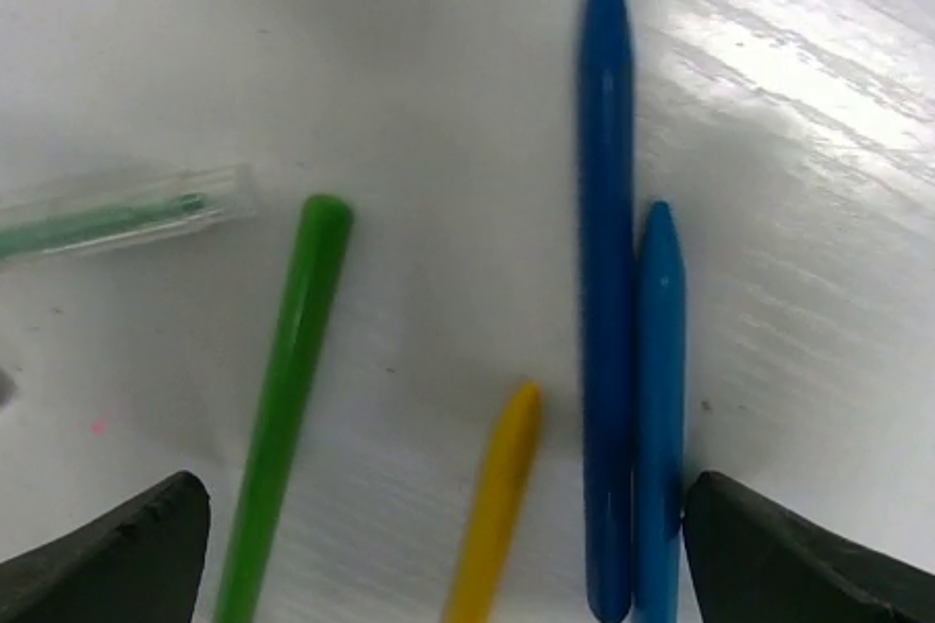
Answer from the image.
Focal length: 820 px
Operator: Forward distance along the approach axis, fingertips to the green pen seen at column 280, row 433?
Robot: 1cm.
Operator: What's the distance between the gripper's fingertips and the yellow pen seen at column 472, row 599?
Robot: 3cm.
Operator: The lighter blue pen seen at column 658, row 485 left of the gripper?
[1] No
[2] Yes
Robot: [1] No
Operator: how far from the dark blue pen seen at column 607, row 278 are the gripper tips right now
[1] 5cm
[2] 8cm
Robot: [1] 5cm
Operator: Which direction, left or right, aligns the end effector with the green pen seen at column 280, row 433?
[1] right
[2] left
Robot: [2] left
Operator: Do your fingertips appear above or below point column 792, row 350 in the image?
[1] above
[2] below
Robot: [2] below
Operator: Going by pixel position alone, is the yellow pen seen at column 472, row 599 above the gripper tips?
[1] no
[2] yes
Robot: [1] no
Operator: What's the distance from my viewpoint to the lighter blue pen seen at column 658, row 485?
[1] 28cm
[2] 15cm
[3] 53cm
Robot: [2] 15cm
